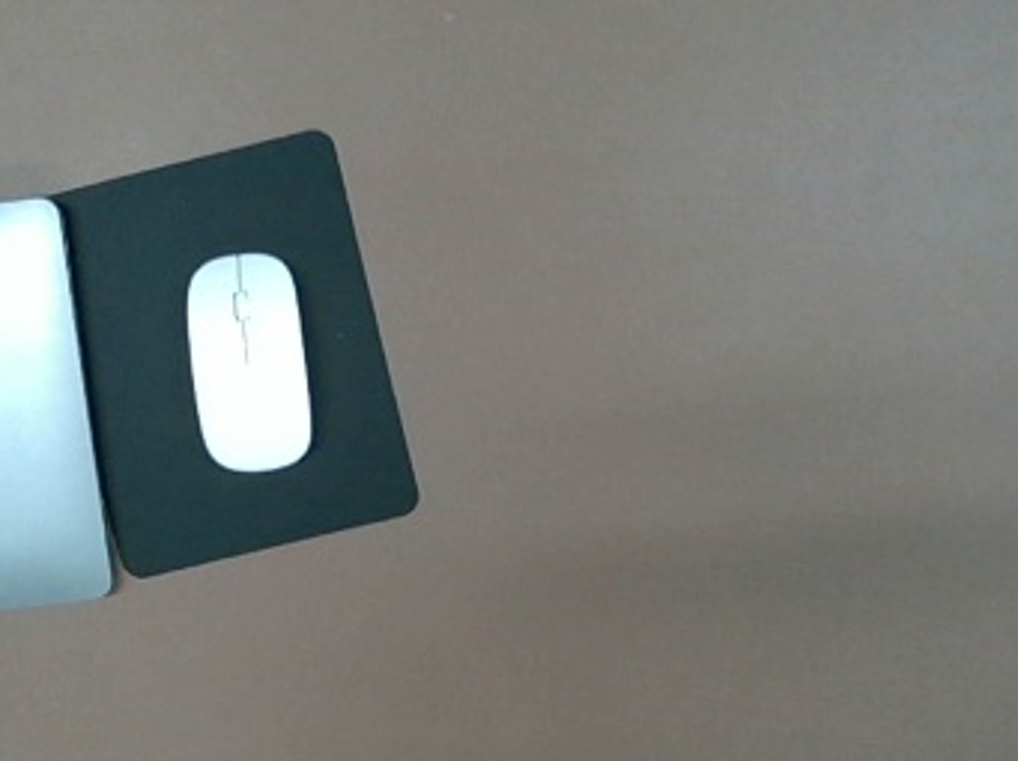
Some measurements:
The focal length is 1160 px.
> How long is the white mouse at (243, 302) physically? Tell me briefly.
113mm or so.
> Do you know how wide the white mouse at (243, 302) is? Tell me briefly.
Around 59mm across.
